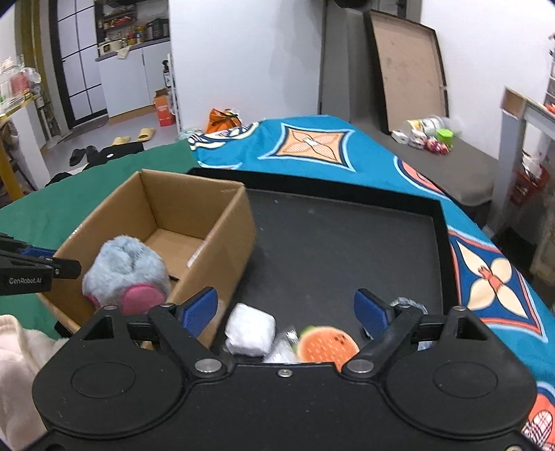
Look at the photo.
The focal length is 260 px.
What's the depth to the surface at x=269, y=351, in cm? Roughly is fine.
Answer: 20 cm
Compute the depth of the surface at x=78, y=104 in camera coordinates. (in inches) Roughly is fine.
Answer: 81 in
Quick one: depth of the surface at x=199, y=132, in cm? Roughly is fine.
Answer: 133 cm
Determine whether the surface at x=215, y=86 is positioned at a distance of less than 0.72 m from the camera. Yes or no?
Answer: No
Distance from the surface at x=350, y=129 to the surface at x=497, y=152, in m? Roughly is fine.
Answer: 0.55 m
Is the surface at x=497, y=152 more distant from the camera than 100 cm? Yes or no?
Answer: No
